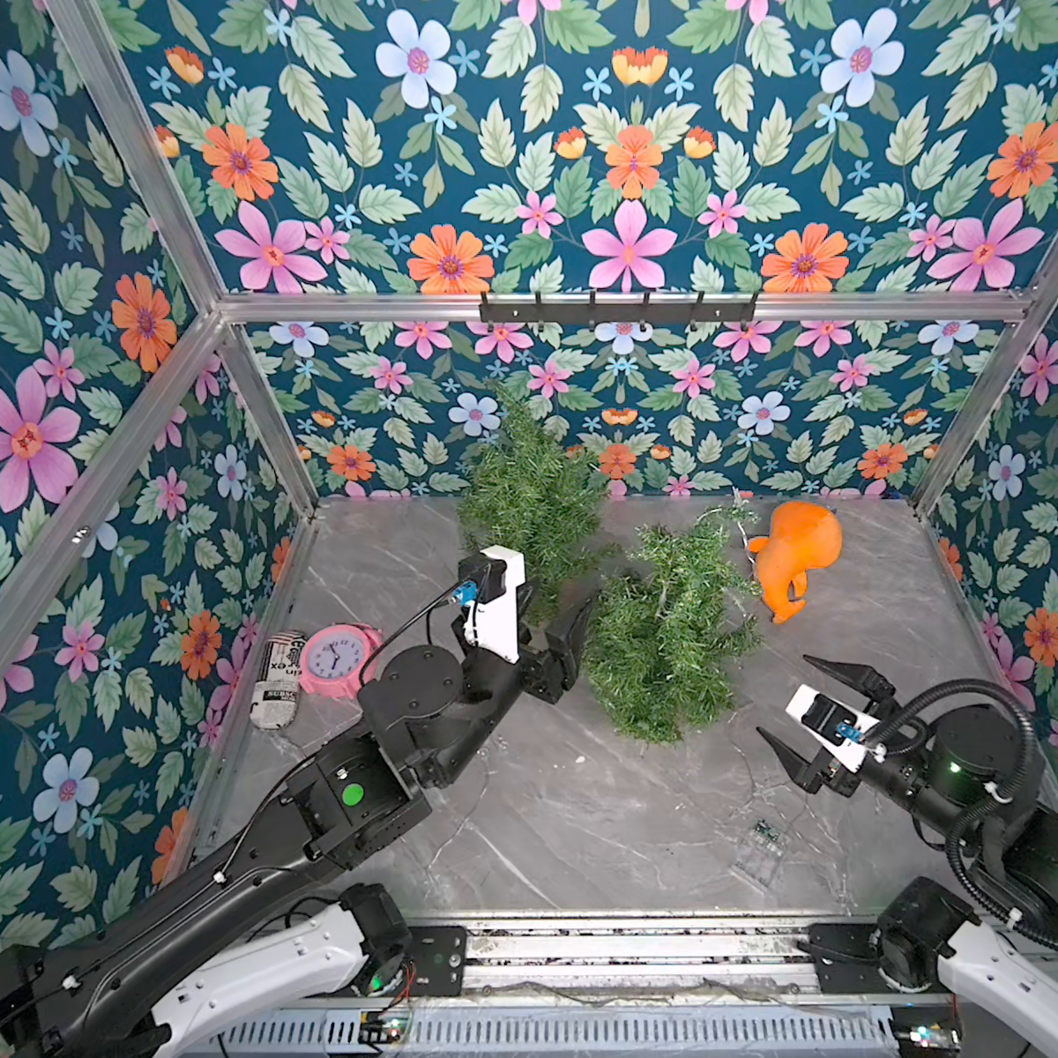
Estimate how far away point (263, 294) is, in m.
0.942
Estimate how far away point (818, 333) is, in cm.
100.8
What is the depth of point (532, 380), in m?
1.072
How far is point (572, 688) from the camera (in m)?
0.575
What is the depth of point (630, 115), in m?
0.769
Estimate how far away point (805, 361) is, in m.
1.044
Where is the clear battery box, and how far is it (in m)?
(279, 675), 0.962 m
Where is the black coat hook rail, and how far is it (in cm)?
(540, 314), 93.7 cm
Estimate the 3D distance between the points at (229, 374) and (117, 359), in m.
0.234
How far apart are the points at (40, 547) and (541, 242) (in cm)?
69.3
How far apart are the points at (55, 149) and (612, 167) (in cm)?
61.6
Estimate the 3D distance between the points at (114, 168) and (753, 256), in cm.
81.3
